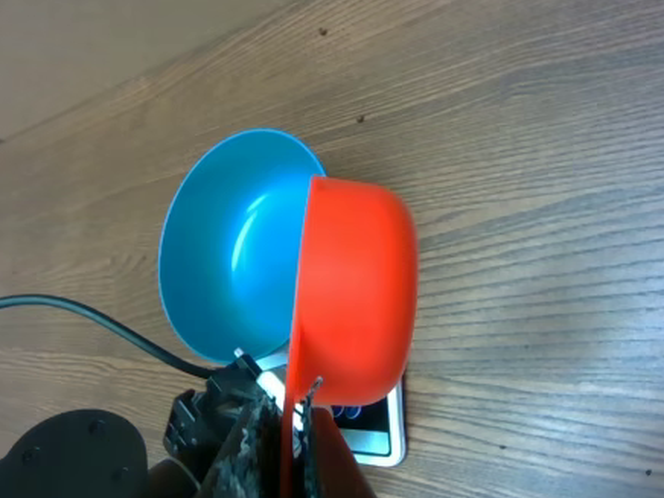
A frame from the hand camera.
(1) Report the depth value at point (661, 186).
1: 68.8 cm
2: 45.8 cm
3: 20.3 cm
4: 30.5 cm
Solution: 4
(2) i need the depth for point (29, 75)
1: 120.6 cm
2: 65.9 cm
Solution: 2
(3) Which is the closer of the two, point (137, 268) or point (494, 387)?
1: point (137, 268)
2: point (494, 387)
Solution: 2
(4) ok so point (317, 63) and point (552, 463), which one is further away from the camera in this shot
1: point (317, 63)
2: point (552, 463)
Solution: 1
(5) what is distance of point (428, 15) to the camera
1: 42.0 cm
2: 90.0 cm
3: 9.2 cm
4: 19.6 cm
Solution: 1
